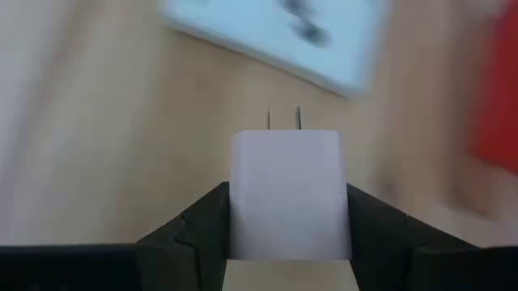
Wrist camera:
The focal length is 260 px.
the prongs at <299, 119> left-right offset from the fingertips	right by 0.5 inches
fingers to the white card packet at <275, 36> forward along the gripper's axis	2.6 inches
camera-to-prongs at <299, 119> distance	6.1 inches
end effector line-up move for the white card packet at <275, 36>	left by 0.1 inches and up by 2.5 inches
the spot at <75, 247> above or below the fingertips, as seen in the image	below
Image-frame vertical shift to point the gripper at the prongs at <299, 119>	up
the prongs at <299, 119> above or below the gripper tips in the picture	above
